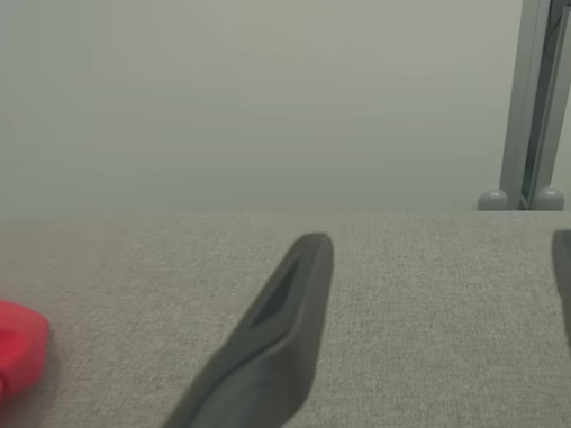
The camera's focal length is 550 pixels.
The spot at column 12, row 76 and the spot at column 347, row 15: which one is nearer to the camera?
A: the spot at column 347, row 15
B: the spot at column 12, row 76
A
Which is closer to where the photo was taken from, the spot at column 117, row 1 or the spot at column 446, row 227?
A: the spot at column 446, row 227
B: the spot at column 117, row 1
A
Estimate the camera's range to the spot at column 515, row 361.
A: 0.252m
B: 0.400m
A
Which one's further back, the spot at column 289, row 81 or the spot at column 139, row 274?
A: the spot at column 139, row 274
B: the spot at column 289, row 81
B
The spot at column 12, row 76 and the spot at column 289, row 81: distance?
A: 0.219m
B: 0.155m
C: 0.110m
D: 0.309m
D
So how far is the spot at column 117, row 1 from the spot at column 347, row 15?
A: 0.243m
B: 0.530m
A
